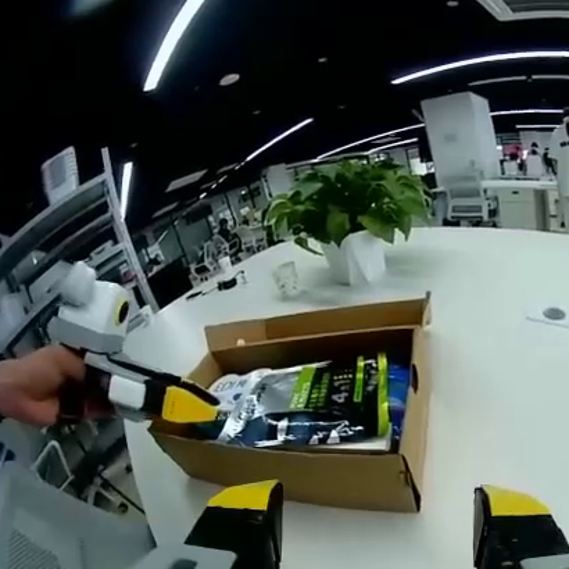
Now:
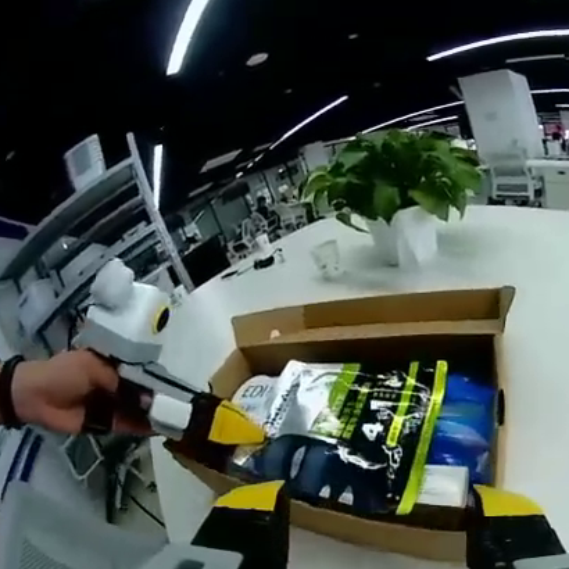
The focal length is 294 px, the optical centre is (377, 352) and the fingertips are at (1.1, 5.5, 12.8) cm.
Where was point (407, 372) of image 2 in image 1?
[355, 366]
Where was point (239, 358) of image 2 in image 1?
[211, 361]
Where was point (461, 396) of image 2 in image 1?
[392, 377]
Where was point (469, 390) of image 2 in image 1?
[398, 373]
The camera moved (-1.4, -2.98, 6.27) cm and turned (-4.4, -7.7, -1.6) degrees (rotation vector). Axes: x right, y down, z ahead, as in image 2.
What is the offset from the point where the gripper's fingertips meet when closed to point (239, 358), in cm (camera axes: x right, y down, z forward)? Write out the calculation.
In image 1: (211, 361)
Lens distortion: large, but it mostly cancels out here
Without the rotation = (211, 361) rotated by (4.4, 7.7, 1.6) degrees = (260, 335)
Disparity in y = 335 − 358 = -23 px
Pixels from centre = 335 − 352 = -17 px
Depth = (focal length × move down − pixels from centre × move ahead) / disparity = (294 × (-2.98) − (-17) × 6.27) / (-23) = (-876.12 − (-106.59)) / (-23) = -769.53 / (-23) = 33.5 cm
Right of the camera ≈ -17.1 cm
Down from the camera ≈ 0.7 cm
Offset = (right, down, depth) − fingertips = (-17.1, 0.7, 33.5) − (1.1, 5.5, 12.8) = (-18.2, -4.8, 20.7) cm
Between the fingers? no
